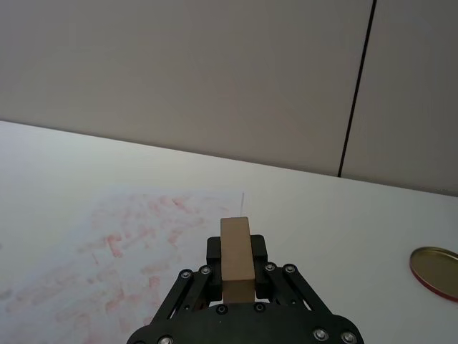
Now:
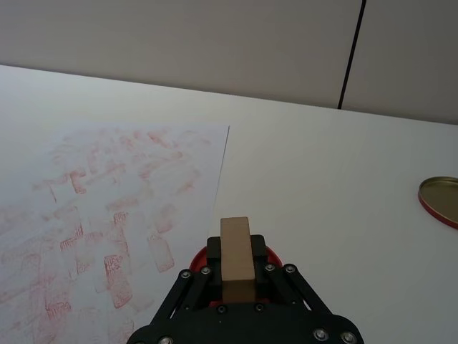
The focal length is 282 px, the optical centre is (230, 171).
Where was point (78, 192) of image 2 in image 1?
[116, 256]
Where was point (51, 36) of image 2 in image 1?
[86, 105]
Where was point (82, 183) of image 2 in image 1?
[119, 247]
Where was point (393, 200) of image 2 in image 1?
[388, 268]
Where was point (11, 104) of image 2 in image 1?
[51, 167]
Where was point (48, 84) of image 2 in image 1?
[81, 146]
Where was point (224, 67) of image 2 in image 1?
[237, 136]
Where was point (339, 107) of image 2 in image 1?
[339, 174]
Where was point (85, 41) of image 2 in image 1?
[116, 110]
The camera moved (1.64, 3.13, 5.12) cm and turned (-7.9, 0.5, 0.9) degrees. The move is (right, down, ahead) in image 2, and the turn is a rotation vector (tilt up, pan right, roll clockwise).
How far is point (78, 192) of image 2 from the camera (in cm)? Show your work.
In image 1: (116, 256)
Lens distortion: small
With the camera's turn undone = (116, 256) rotated by (7.9, -0.5, -0.9) degrees = (118, 217)
Parallax in x = 118 - 78 = 40 px
Pixels from centre = 118 - 230 = -112 px
Depth = (focal length * move right - pixels from centre * move ahead) / parallax = (282 * 1.64 - (-112) * 5.12) / 40 = (462.48 - (-573.44)) / 40 = 1035.92 / 40 = 25.9 cm
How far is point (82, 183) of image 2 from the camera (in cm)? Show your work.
In image 1: (119, 247)
Lens distortion: small
With the camera's turn undone = (119, 247) rotated by (7.9, -0.5, -0.9) degrees = (120, 208)
Parallax in x = 120 - 82 = 38 px
Pixels from centre = 120 - 230 = -110 px
Depth = (focal length * move right - pixels from centre * move ahead) / parallax = (282 * 1.64 - (-110) * 5.12) / 38 = (462.48 - (-563.2)) / 38 = 1025.68 / 38 = 27.0 cm
